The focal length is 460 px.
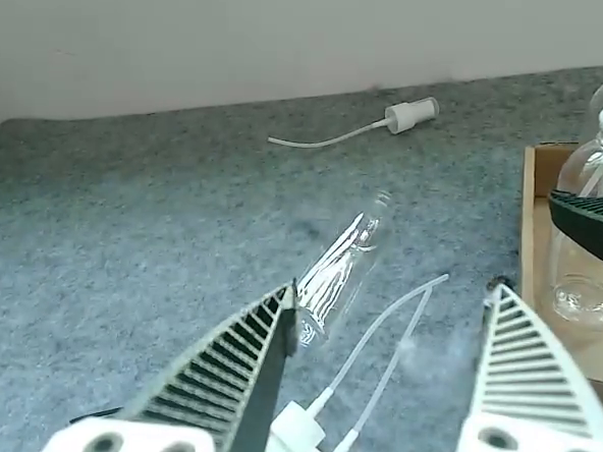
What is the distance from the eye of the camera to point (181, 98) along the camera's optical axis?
1.570 feet

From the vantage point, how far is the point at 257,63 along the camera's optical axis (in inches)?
17.37

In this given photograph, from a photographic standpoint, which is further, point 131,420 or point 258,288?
point 258,288

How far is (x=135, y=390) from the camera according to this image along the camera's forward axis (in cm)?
26.0

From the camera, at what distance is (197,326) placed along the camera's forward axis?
28.3 centimetres

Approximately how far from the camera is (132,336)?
0.287m

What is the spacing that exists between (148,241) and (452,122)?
261 millimetres

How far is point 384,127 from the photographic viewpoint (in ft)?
1.291

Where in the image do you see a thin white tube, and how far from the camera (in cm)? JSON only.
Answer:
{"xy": [294, 432], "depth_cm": 20.8}

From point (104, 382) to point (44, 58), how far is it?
1.177 ft

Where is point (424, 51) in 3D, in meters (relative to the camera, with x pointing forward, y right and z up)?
(0.412, 0.110, 0.156)

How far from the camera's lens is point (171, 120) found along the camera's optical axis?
1.552 ft

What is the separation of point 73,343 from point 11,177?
0.241 metres

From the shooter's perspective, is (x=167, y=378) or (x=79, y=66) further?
(x=79, y=66)

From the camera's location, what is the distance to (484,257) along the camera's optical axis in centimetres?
27.8

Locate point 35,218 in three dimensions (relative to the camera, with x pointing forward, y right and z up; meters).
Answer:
(0.396, -0.226, 0.006)

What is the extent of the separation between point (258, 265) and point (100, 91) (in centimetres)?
30.3

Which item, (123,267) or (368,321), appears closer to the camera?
(368,321)

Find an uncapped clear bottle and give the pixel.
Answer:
(340, 264)
